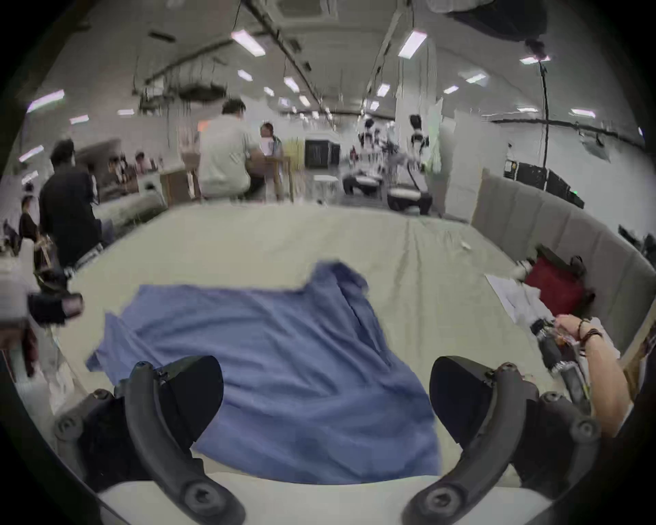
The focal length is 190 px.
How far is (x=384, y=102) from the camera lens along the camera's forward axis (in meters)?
5.42

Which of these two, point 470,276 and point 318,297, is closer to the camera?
point 318,297

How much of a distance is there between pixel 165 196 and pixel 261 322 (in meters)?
2.70

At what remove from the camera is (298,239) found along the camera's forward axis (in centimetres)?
67.9

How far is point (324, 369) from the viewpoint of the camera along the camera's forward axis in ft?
0.89

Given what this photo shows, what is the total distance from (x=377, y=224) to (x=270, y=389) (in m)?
0.78

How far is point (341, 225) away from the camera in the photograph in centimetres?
82.2

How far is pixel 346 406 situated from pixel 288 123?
8702 mm

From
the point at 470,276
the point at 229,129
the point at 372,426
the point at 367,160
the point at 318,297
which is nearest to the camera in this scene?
the point at 372,426

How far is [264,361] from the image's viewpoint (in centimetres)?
27.8

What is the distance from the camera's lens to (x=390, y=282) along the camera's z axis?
48.7 centimetres

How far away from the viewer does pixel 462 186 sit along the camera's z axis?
2.41m

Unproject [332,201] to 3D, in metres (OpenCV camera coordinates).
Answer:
(0.076, -1.036, 3.160)

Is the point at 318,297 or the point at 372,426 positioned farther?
the point at 318,297

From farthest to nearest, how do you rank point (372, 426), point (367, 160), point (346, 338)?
point (367, 160) > point (346, 338) > point (372, 426)

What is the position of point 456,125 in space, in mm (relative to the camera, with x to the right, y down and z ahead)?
(1895, -2028, 1983)

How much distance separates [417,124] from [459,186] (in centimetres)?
113.6

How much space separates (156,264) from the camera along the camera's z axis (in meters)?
0.50

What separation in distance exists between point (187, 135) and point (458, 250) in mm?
8619

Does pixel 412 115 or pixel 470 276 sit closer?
pixel 470 276

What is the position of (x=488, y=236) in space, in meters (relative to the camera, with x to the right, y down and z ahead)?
(0.876, -0.147, 0.824)

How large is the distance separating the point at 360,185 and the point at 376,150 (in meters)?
0.73

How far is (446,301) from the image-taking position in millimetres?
428
